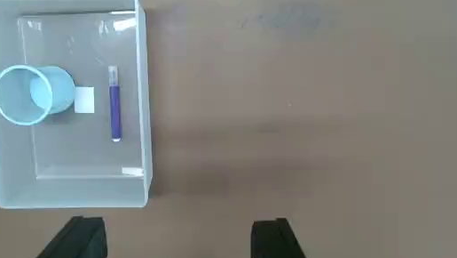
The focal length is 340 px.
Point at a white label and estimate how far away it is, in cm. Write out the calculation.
Pixel: (85, 92)
Opposite edges: (84, 87), (84, 112)
Size in the image = 112 - 87 = 25 px
True size ≈ 4.4 cm
Distance = focal length × true size / size in the image = 340 × 4.4 / 25 = 59.8 cm
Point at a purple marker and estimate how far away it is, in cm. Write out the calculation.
Pixel: (113, 70)
Opposite edges: (113, 66), (116, 141)
Size in the image = √((116 - 113)² + (141 - 66)²) = 75 px
True size ≈ 13.3 cm
Distance = focal length × true size / size in the image = 340 × 13.3 / 75 = 60.3 cm
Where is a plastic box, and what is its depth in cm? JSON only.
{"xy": [59, 162], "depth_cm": 62.8}
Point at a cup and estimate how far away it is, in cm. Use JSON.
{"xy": [29, 92], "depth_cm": 60.8}
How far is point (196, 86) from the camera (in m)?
0.601
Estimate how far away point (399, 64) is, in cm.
58.7
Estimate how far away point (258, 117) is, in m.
0.608
